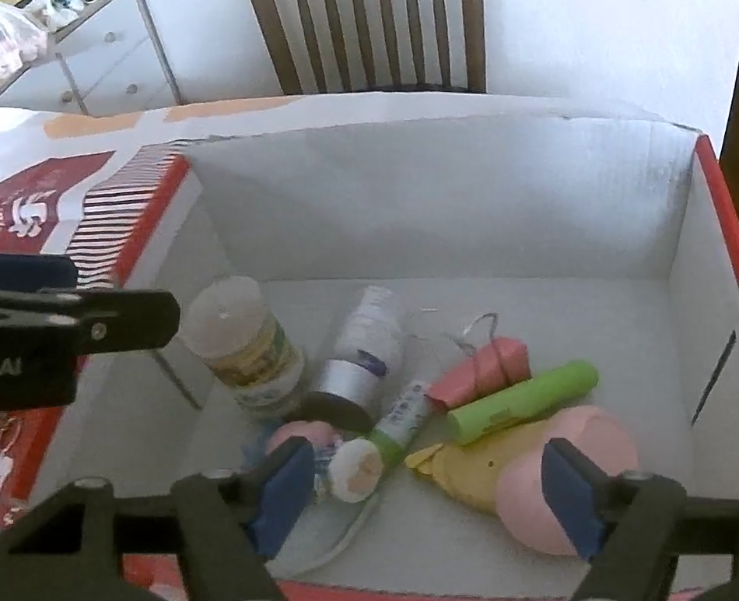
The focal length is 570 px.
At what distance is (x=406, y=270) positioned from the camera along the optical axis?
13.86 inches

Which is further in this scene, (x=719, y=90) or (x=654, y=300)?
(x=719, y=90)

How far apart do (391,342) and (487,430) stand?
6.6 centimetres

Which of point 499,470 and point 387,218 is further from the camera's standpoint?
point 387,218

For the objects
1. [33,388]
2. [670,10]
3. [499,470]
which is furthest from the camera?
[670,10]

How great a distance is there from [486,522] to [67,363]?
0.645 ft

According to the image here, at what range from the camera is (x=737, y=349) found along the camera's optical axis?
19.2cm

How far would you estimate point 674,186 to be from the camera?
10.47 inches

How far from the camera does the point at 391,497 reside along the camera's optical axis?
0.266m

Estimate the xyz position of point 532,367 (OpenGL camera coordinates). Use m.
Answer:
(0.086, -0.035, -0.298)

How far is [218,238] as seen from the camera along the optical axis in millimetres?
353

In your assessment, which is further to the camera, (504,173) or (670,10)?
(670,10)

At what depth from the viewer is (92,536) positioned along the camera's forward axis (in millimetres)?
70

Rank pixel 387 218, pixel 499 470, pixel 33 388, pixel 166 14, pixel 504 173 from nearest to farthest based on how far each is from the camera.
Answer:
1. pixel 33 388
2. pixel 499 470
3. pixel 504 173
4. pixel 387 218
5. pixel 166 14

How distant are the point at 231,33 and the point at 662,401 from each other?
4.017ft

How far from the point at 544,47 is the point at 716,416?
40.90 inches

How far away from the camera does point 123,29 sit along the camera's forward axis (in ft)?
3.629

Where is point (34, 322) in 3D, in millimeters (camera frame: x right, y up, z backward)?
(-76, -4, -115)

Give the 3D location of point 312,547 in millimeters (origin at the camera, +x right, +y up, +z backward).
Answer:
(-29, -116, -256)

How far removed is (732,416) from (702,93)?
44.11 inches

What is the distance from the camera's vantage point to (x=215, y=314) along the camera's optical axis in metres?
0.262

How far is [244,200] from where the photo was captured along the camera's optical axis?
32.8cm

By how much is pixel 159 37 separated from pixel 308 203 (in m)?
1.173
